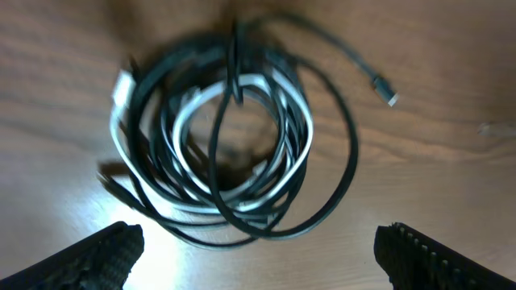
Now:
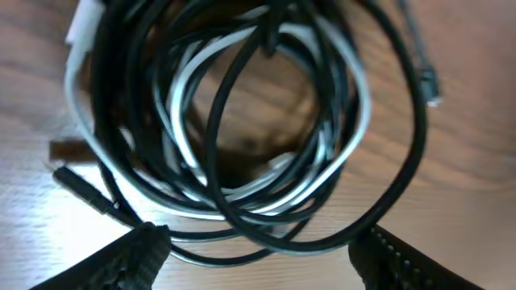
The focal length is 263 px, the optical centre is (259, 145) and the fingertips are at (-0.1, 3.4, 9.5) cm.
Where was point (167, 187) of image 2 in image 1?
[175, 190]
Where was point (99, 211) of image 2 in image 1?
[130, 208]
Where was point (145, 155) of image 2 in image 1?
[160, 170]
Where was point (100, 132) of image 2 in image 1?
[131, 157]
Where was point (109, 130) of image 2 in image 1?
[137, 155]
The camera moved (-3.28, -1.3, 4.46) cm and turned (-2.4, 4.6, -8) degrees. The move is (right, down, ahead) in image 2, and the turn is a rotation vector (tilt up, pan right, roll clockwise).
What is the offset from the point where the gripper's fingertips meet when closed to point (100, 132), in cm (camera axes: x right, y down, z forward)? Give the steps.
In image 1: (131, 157)
Lens distortion: small
Without the rotation = (131, 157) rotated by (2.4, -4.6, 8) degrees = (104, 126)
Shift in y = 126 - 132 = -6 px, too small to triangulate
Depth by eye: about 9.8 cm
Right of the camera = (x - centre x) * depth / focal length = (100 - 259) * 9.8 / 263 = -5.9 cm
Down from the camera = (y - centre y) * depth / focal length = (132 - 145) * 9.8 / 263 = -0.5 cm
From the fingertips = (right, down, depth) - fingertips = (-5.9, -0.5, 9.8) - (-0.1, 3.4, 9.5) = (-5.8, -3.9, 0.3) cm
If I closed now, would that point be between the fingertips? no
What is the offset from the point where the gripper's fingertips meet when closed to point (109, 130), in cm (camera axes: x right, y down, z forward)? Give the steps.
In image 1: (137, 155)
Lens distortion: small
Without the rotation = (137, 155) rotated by (2.4, -4.6, 8) degrees = (111, 125)
Shift in y = 125 - 130 = -5 px, too small to triangulate
Depth by eye: about 10.0 cm
Right of the camera = (x - centre x) * depth / focal length = (109 - 259) * 10.0 / 263 = -5.7 cm
Down from the camera = (y - centre y) * depth / focal length = (130 - 145) * 10.0 / 263 = -0.6 cm
From the fingertips = (right, down, depth) - fingertips = (-5.7, -0.6, 10.0) - (-0.1, 3.4, 9.5) = (-5.6, -4.0, 0.5) cm
If I closed now, would that point be between the fingertips? no
